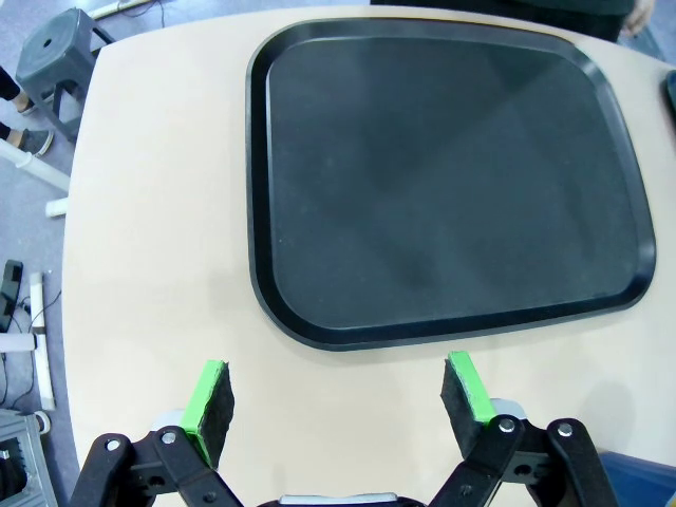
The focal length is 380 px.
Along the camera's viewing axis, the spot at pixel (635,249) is 26.8 cm out.
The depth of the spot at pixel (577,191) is 27.4 cm.
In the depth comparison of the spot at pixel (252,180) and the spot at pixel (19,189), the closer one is the spot at pixel (252,180).
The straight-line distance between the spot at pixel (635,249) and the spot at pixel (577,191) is 8.1 cm.
